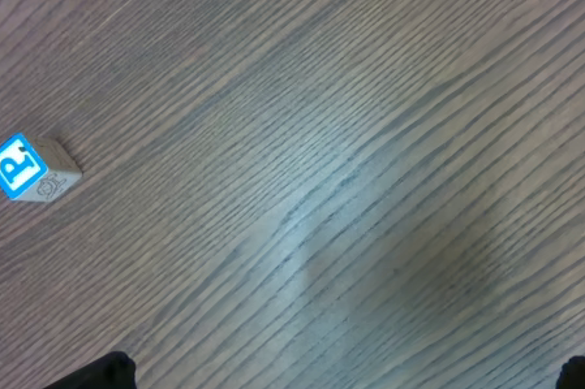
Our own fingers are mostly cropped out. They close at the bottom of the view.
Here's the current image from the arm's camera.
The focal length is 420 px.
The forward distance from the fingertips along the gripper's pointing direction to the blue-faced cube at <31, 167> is 16.6 cm.
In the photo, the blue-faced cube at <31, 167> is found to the left of the gripper.
